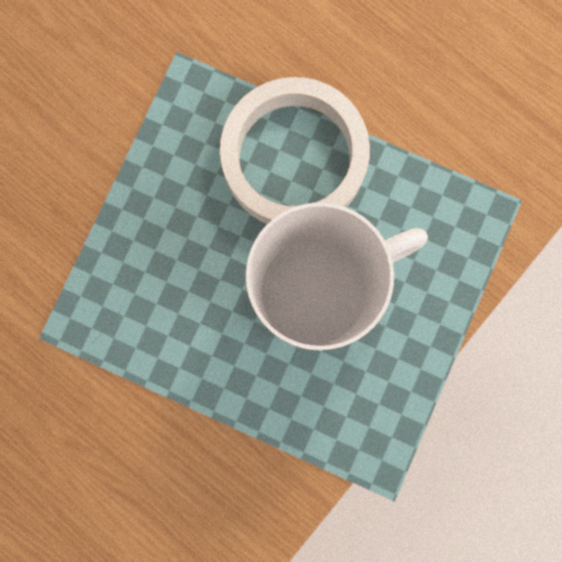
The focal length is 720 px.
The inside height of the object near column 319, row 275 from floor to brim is 9.6 cm.
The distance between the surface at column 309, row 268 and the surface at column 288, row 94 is 11.6 cm.
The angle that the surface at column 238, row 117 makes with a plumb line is 89°.
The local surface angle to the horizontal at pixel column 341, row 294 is 0°.
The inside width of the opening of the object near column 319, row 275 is 7.5 cm.
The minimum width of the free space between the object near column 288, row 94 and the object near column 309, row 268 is 0.6 cm.
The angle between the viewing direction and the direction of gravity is 6°.
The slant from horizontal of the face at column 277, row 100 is 89°.
